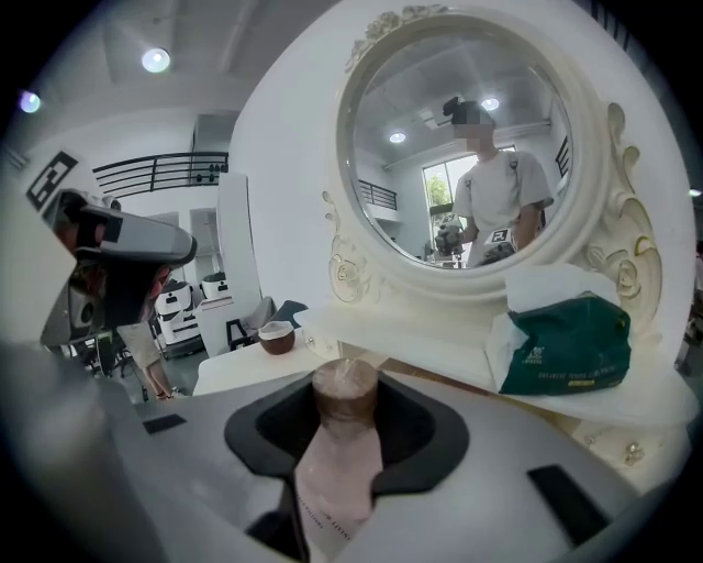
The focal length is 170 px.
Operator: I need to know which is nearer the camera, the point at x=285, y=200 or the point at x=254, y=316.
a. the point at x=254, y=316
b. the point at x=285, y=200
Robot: b.
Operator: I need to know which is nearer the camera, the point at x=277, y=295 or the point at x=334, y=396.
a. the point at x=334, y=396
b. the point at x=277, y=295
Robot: a.
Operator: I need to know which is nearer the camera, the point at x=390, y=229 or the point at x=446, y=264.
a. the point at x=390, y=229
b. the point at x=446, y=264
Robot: b.
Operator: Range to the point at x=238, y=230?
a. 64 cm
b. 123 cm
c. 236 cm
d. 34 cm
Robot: b.
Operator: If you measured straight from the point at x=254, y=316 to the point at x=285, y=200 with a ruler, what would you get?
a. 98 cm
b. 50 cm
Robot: a.
